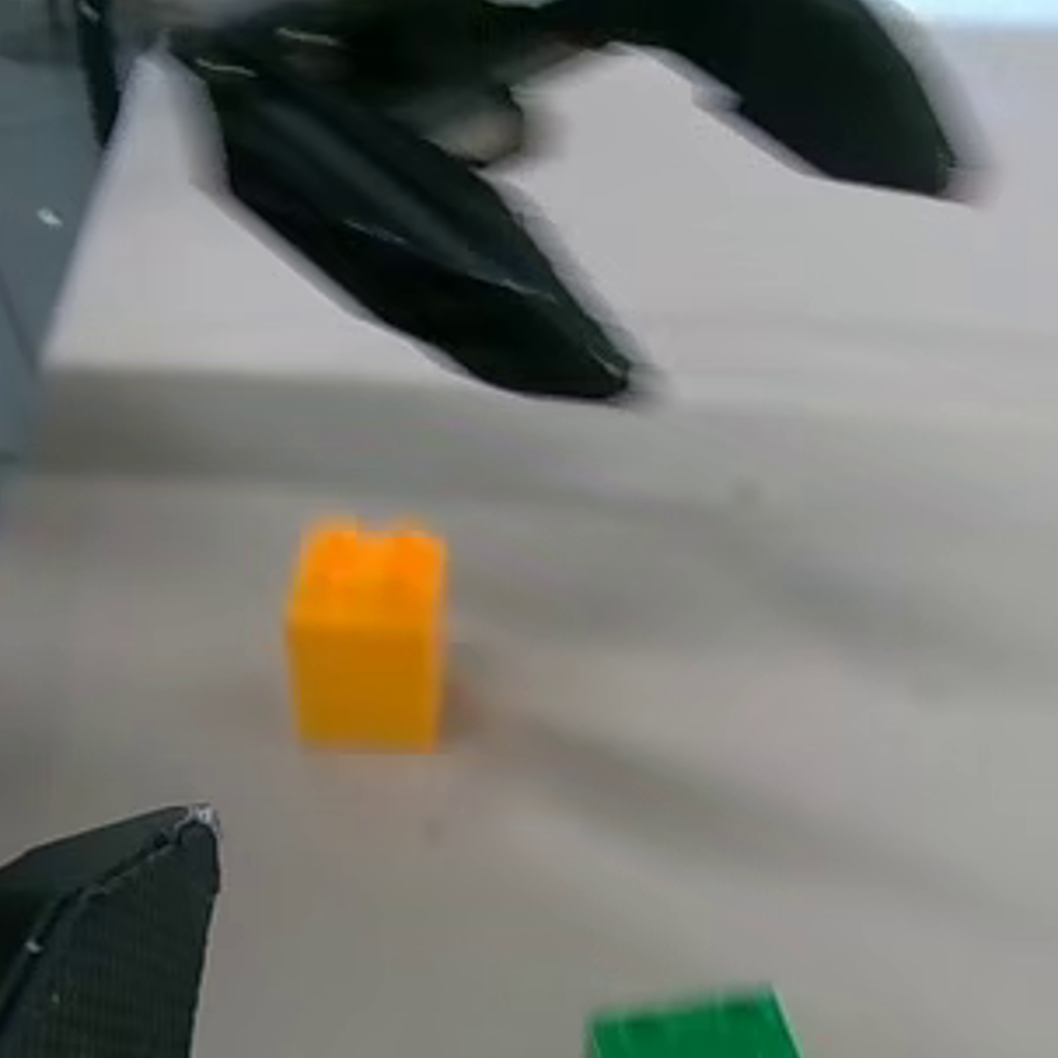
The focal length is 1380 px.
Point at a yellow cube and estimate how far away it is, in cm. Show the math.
Pixel: (364, 612)
Edge pixels: (362, 749), (368, 532)
Apparent span = √((368 − 362)² + (749 − 532)²) = 217 px
Real span ≈ 4.5 cm
Depth = focal length × real span / apparent span = 1380 × 4.5 / 217 = 28.6 cm
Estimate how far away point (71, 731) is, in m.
0.290
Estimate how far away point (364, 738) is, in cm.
29.1
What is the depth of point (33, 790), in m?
0.278
